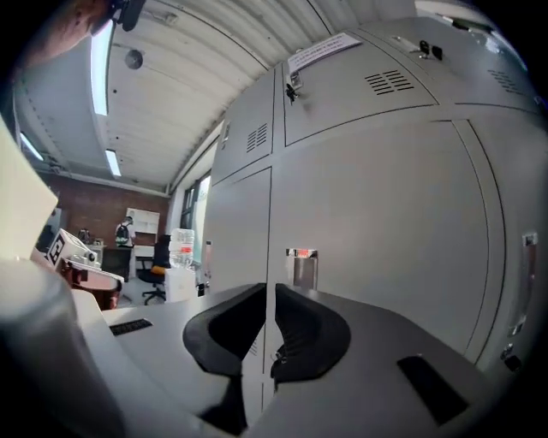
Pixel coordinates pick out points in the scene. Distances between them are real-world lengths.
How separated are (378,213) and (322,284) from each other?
0.104m

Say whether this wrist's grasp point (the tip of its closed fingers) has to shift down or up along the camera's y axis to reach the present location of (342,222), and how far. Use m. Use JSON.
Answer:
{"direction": "up", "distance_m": 0.049}

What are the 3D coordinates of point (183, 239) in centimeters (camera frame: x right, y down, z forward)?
(-95.8, 21.6, 123.7)

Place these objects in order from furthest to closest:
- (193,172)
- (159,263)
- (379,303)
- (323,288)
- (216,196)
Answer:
(193,172) > (159,263) > (216,196) > (323,288) > (379,303)

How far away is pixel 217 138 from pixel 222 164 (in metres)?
1.777

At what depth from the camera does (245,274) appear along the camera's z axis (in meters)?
0.233

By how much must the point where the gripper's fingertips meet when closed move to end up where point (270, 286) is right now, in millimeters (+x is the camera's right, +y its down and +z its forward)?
(4, 54, 86)

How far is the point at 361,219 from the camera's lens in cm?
12.7

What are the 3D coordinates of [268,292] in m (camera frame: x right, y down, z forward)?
(-0.006, 0.119, 0.192)

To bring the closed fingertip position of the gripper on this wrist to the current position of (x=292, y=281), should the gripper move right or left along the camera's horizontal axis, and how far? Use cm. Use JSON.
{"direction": "right", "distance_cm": 3.5}

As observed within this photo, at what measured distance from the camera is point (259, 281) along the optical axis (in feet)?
0.680

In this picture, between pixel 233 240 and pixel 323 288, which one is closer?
pixel 323 288

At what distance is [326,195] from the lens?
15.9 centimetres

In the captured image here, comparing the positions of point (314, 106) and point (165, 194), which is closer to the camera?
point (314, 106)

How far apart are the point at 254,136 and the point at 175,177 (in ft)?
12.552

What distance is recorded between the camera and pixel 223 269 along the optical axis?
0.286m

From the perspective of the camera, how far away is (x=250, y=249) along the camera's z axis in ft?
0.770

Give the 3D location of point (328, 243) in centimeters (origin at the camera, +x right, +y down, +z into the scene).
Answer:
(6.8, 2.9, 14.8)

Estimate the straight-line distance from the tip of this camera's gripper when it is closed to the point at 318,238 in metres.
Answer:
0.087

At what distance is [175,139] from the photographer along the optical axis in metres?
1.787

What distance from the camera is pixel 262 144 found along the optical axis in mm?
264

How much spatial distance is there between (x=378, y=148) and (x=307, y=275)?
0.184m

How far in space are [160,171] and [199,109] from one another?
2427 millimetres

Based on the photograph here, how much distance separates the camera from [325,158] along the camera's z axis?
0.543 feet

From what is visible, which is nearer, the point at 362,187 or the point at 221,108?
the point at 362,187

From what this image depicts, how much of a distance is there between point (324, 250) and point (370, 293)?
72mm

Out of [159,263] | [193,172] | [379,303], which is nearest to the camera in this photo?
[379,303]
